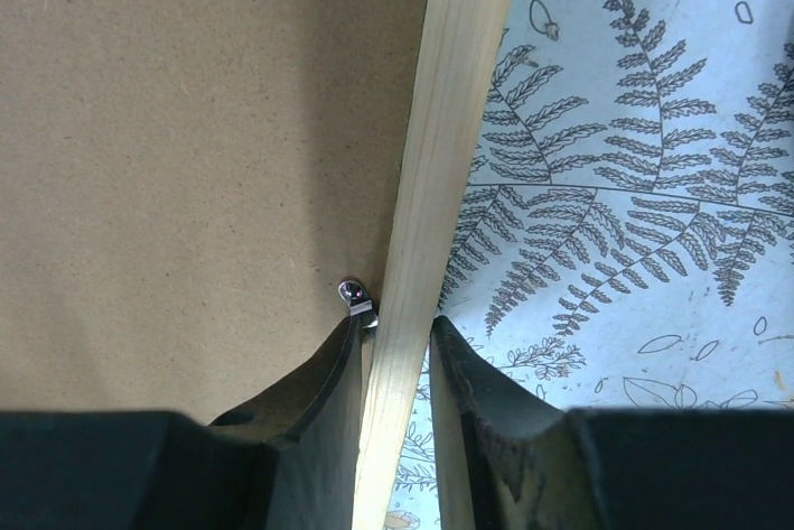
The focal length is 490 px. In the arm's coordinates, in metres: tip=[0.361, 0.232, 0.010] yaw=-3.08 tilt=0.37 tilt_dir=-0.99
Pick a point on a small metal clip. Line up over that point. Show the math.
Small metal clip: pixel (357, 297)
Spot straight below the gripper: (396, 326)
Offset right in the image ~ -0.011 m
Offset up in the image ~ 0.010 m
Image right, in the arm's axes = (cos(yaw), sin(yaw)) = (cos(-3.08), sin(-3.08)) = (-0.998, -0.062)
Image up, in the arm's axes = (-sin(yaw), cos(yaw)) = (0.062, -0.998)
Move = offset right * image right + offset up * image up = -0.011 * (-0.998, -0.062) + 0.010 * (0.062, -0.998) = (0.012, -0.009) m
Target = tip + move = (0.361, 0.232) + (0.012, -0.009) = (0.373, 0.223) m
Distance to move = sqrt(0.012**2 + (-0.009)**2) = 0.015 m
Lined up before the move (within 0.02 m)? 0.015 < 0.02, so yes
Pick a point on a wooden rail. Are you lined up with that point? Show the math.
Wooden rail: pixel (446, 127)
Spot straight below the gripper: (396, 326)
Offset right in the image ~ 0.013 m
Offset up in the image ~ 0.062 m
Image right, in the arm's axes = (cos(yaw), sin(yaw)) = (cos(-3.08), sin(-3.08)) = (-0.998, -0.062)
Image up, in the arm's axes = (-sin(yaw), cos(yaw)) = (0.062, -0.998)
Move = offset right * image right + offset up * image up = 0.013 * (-0.998, -0.062) + 0.062 * (0.062, -0.998) = (-0.009, -0.063) m
Target = tip + move = (0.361, 0.232) + (-0.009, -0.063) = (0.352, 0.169) m
Distance to move = sqrt((-0.009)**2 + (-0.063)**2) = 0.064 m
Lined up (within 0.02 m)? 0.064 >= 0.02, so no
